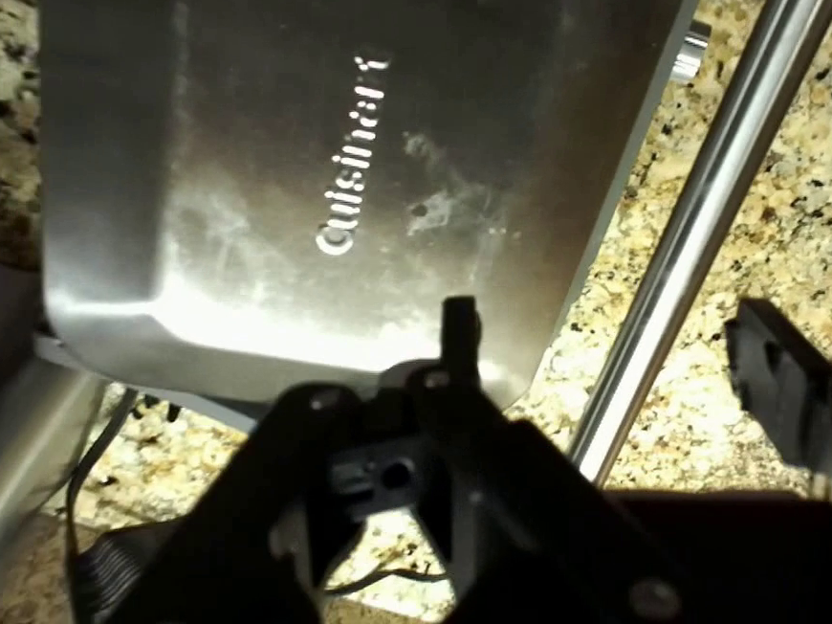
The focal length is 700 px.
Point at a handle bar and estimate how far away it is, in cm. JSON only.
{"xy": [716, 174], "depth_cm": 24.3}
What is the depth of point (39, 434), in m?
0.345
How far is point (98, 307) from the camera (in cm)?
26.6
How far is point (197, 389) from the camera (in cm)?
29.3
